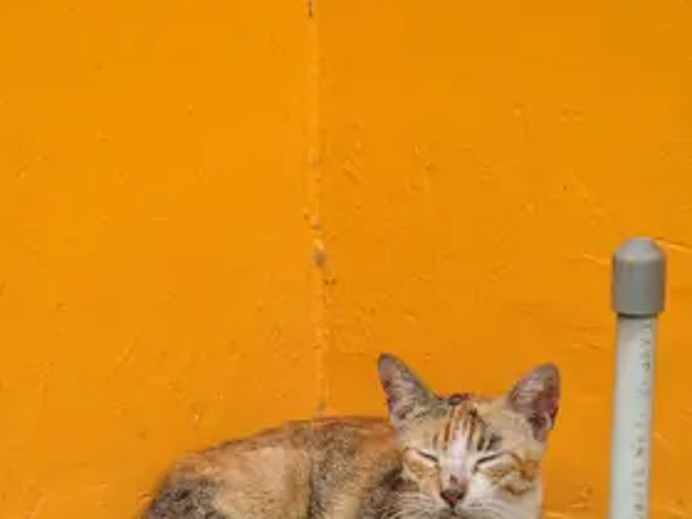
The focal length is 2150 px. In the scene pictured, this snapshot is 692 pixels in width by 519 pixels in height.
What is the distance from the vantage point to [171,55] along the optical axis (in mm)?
5464

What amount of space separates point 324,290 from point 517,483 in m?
1.01

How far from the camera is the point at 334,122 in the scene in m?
5.87

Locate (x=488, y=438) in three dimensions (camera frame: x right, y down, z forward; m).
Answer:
(0.34, 0.43, 5.19)

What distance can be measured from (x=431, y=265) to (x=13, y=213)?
123 centimetres

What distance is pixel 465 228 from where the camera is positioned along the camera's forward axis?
5686mm

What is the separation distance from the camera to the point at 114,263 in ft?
17.6

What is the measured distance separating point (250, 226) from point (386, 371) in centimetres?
64

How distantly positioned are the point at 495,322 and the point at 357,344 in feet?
1.54

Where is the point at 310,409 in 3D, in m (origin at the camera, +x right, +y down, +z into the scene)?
(-0.10, 0.42, 6.02)

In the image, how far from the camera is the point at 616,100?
5.37m

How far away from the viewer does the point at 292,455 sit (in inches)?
224

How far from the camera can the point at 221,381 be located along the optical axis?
18.8ft

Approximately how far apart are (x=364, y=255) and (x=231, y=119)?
56 centimetres

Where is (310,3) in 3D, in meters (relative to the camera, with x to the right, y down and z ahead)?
(-0.10, -0.69, 5.82)

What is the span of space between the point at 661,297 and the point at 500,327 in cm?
132

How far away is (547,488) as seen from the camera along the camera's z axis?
18.7 feet

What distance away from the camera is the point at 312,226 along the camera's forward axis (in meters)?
5.93
